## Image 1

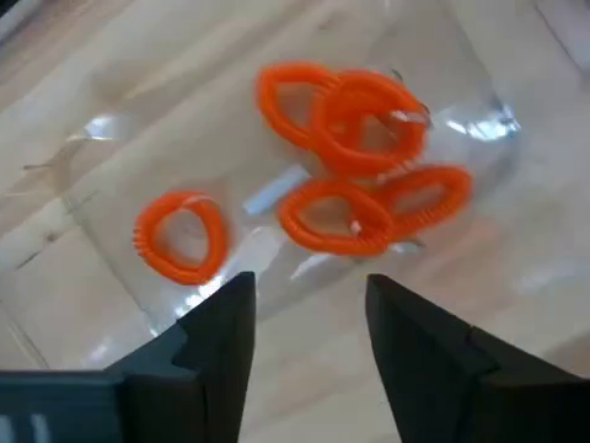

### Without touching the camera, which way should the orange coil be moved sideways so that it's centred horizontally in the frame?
right

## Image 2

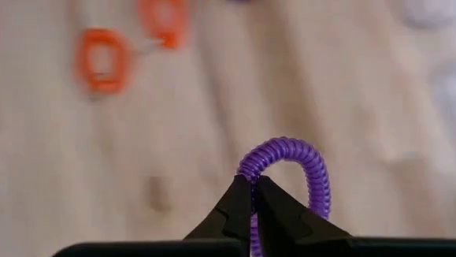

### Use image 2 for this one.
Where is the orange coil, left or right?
left

